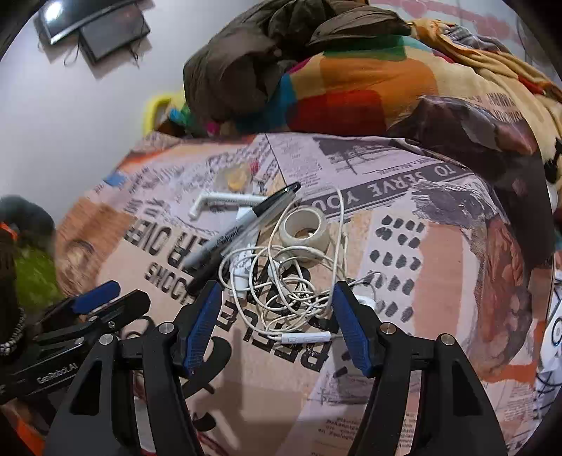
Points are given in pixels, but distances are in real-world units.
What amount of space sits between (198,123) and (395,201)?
1.890 feet

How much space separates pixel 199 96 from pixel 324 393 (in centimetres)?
42.7

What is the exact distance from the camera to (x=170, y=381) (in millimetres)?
50

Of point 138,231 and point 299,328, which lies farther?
point 138,231

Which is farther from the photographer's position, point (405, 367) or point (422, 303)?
point (422, 303)

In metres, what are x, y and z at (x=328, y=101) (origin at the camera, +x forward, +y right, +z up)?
(0.293, 0.086, 0.208)

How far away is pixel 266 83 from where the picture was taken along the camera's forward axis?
0.962 ft

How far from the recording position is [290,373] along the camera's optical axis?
12.2 cm

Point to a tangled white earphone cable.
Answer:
(288, 281)

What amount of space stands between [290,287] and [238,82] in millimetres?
287

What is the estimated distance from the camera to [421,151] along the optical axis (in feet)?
0.662

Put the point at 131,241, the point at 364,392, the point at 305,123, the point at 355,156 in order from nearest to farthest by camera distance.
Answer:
the point at 364,392
the point at 355,156
the point at 131,241
the point at 305,123

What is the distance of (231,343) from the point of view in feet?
0.479

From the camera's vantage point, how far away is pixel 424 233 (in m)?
0.144

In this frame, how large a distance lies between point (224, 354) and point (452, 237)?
0.666 ft

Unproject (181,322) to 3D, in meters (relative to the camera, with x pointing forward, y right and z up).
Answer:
(0.080, -0.039, -0.038)

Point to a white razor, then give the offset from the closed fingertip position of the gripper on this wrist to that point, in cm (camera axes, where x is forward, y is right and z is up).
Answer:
(227,199), offset (9.6, -5.1, 7.2)

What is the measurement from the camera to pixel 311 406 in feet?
0.341

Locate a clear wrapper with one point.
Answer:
(235, 177)

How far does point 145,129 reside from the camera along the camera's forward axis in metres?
1.000

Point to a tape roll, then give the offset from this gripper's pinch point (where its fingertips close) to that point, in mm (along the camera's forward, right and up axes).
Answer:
[304,228], offset (40, 22, 39)
